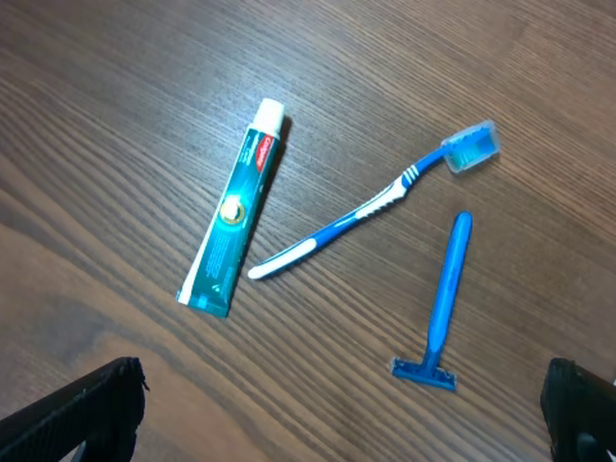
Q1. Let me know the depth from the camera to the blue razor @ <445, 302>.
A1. 0.254 m

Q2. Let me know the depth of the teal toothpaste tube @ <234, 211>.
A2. 0.272 m

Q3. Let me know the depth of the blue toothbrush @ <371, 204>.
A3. 0.269 m

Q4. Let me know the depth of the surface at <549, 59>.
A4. 0.274 m

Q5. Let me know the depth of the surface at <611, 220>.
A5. 0.260 m

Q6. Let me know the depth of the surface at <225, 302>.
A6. 0.278 m

